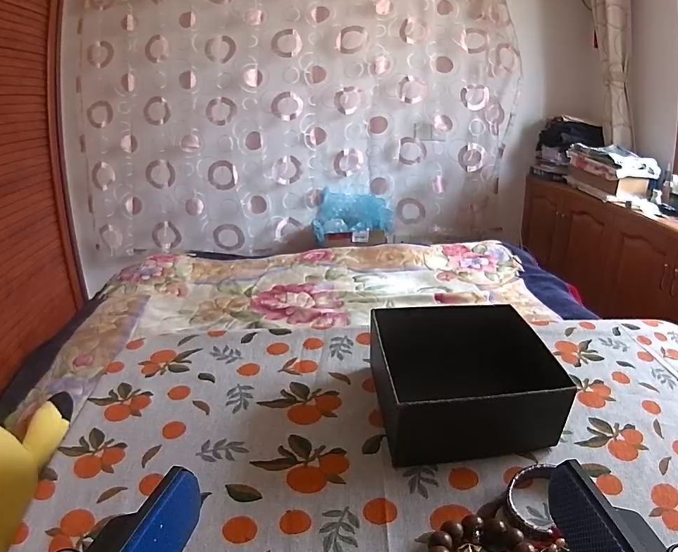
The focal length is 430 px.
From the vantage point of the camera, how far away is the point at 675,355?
37.8cm

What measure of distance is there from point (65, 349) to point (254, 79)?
156.4cm

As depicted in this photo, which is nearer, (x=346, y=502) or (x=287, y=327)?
(x=346, y=502)

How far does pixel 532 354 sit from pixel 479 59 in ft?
6.992

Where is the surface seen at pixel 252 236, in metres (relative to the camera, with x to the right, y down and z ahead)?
(-0.441, -0.210, 2.195)

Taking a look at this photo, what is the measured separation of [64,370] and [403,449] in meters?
0.799

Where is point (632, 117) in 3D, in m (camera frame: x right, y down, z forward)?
(1.480, -0.900, 1.780)

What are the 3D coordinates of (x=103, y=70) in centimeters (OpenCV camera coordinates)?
(-118.5, -107.8, 178.3)

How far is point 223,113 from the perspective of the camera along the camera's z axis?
196.6cm

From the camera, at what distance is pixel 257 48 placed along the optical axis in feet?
6.160

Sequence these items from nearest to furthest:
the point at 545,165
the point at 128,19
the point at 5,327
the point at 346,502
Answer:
1. the point at 346,502
2. the point at 5,327
3. the point at 128,19
4. the point at 545,165

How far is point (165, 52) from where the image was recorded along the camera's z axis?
5.950ft

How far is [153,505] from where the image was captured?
0.083m

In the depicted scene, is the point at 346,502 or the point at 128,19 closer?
the point at 346,502

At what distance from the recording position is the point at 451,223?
2265mm

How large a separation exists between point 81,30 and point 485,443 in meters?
2.463

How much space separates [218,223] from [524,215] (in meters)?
1.654

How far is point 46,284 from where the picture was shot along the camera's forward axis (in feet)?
3.348

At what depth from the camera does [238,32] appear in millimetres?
1835

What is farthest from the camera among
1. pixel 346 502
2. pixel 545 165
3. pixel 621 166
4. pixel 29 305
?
pixel 545 165

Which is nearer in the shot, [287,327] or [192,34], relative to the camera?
[287,327]

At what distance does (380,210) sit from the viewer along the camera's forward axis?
2.126 metres

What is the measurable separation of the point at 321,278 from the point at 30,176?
37.17 inches
